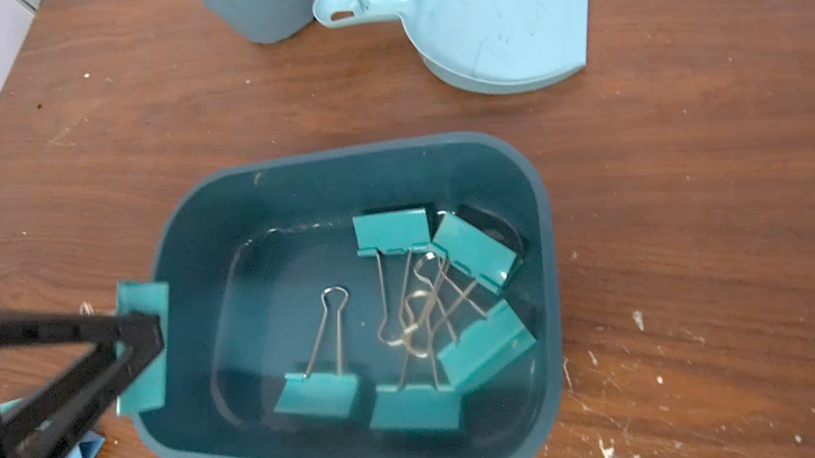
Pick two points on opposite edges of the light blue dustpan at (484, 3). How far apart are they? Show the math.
Real span ≈ 20.7 cm
Opposite edges: (314, 3), (588, 3)
Span in the image = 588 - 314 = 274 px
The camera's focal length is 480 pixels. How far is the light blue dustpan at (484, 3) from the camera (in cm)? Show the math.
Depth = focal length × real span / span in the image = 480 × 20.7 / 274 = 36.3 cm
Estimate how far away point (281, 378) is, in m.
0.32
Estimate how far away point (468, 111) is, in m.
0.35
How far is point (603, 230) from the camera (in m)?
0.28
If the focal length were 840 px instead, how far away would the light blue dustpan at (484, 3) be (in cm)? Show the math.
Depth = focal length × real span / span in the image = 840 × 20.7 / 274 = 63.5 cm
